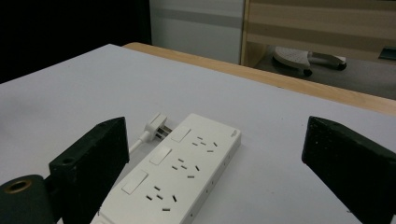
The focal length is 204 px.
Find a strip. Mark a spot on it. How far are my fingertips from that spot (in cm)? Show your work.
Where the fingertips would meet: at (213, 123), depth ≈ 11.2 cm
Strip: at (180, 172), depth ≈ 23.1 cm
Forward = object depth - fingertip depth = 23.1 - 11.2 = 11.9 cm
Right of the fingertips ≈ -2.8 cm
Down from the fingertips ≈ 6.2 cm
Distance = √(forward² + right² + down²) = √(11.9² + (-2.8)² + 6.2²) = 13.7 cm
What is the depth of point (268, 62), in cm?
188.0
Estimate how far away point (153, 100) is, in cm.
39.5
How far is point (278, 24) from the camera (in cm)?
132.0
